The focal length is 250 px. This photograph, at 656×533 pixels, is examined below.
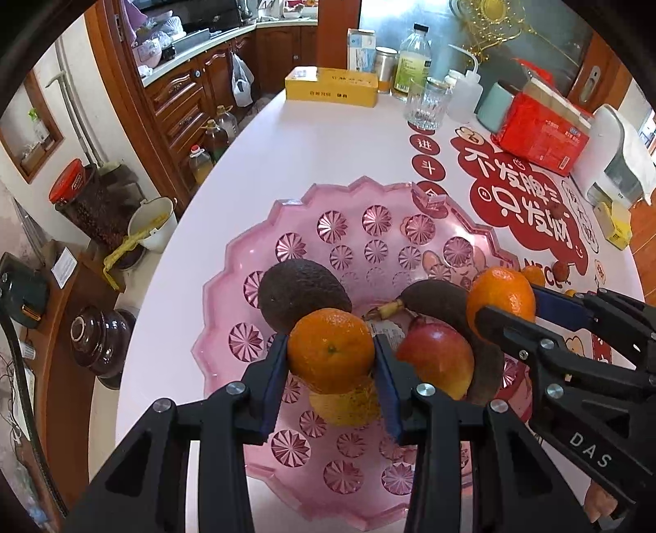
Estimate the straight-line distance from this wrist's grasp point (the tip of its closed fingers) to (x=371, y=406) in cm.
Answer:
5.5

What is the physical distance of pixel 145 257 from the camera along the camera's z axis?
1063mm

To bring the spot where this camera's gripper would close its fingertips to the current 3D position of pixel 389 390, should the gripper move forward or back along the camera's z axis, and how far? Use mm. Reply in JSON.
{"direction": "back", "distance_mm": 49}

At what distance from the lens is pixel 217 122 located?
1.197 meters

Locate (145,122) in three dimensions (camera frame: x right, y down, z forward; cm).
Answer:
(-72.6, -62.6, 66.9)

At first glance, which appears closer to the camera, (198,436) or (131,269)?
(198,436)

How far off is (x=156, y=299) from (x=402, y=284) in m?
0.263

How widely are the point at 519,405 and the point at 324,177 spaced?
0.334 meters

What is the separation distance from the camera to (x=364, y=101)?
40.7cm

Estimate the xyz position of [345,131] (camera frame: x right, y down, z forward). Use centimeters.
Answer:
(3.1, -24.3, 36.9)

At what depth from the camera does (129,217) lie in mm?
968

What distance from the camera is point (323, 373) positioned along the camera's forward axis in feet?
0.322

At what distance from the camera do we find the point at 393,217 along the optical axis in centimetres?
23.0

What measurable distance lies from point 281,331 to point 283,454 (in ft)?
0.288

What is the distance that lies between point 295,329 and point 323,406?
7.1 cm

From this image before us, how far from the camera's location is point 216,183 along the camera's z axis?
12.08 inches

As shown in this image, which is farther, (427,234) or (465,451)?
(427,234)

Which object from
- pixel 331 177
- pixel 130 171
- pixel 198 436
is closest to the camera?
pixel 198 436

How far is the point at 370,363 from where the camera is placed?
10.6cm

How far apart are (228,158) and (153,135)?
0.824 meters

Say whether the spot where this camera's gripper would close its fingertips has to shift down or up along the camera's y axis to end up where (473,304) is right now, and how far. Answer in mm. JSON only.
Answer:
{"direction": "up", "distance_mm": 20}

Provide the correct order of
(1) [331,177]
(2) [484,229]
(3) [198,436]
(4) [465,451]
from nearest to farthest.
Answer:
(3) [198,436] < (4) [465,451] < (2) [484,229] < (1) [331,177]

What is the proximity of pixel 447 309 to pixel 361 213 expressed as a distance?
0.382ft

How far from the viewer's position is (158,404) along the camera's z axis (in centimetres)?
6.3

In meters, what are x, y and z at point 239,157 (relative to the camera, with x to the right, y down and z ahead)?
(-0.130, -0.182, 0.332)

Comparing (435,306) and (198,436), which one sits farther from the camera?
(435,306)

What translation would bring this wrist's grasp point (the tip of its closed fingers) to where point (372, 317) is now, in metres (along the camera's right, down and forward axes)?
(0.043, 0.001, 0.097)
